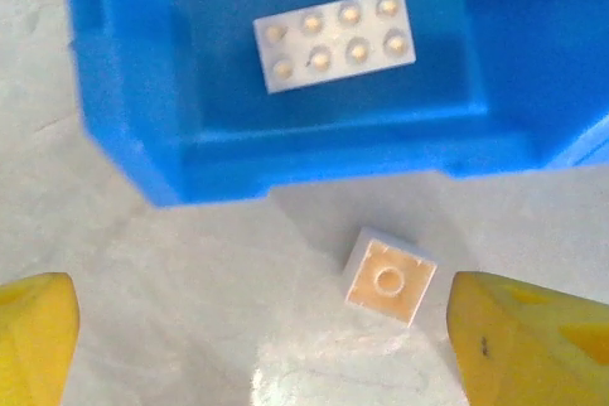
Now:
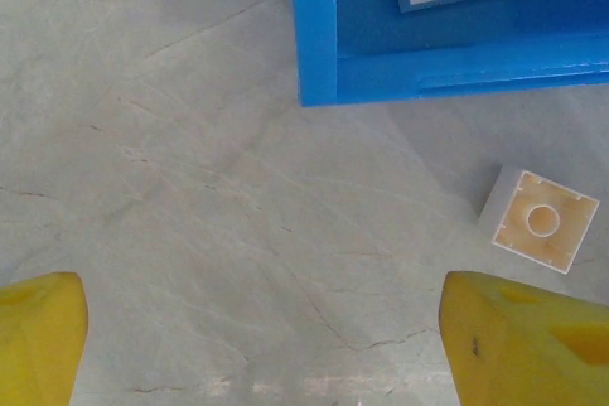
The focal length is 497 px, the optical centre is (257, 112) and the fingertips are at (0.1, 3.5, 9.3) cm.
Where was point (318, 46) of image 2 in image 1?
[158, 163]
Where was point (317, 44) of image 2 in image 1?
[156, 162]
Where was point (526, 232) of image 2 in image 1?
[375, 292]
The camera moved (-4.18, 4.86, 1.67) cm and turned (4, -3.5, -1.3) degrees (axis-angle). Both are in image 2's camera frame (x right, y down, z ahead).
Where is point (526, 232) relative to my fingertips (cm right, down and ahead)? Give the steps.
In image 1: (375, 292)
Lens distortion: small
Corrected for the turn = (375, 292) rotated by (-4, 3.5, 1.3) degrees = (407, 339)
Shift in x = 407 − 526 = -119 px
Pixels from centre = 407 − 257 = 150 px
Depth = (focal length × move right − pixels from centre × move ahead) / shift = (497 × (-4.18) − 150 × 1.67) / (-119) = (-2077.46 − 250.5) / (-119) = -2327.96 / (-119) = 19.6 cm
Right of the camera = (x − centre x) × depth / focal length = (526 − 257) × 19.6 / 497 = 10.6 cm
Down from the camera = (y − centre y) × depth / focal length = (232 − 112) × 19.6 / 497 = 4.7 cm
Offset = (right, down, depth) − fingertips = (10.6, 4.7, 19.6) − (0.1, 3.5, 9.3) = (10.5, 1.2, 10.3) cm
Would closing now pinch that exact spot? no
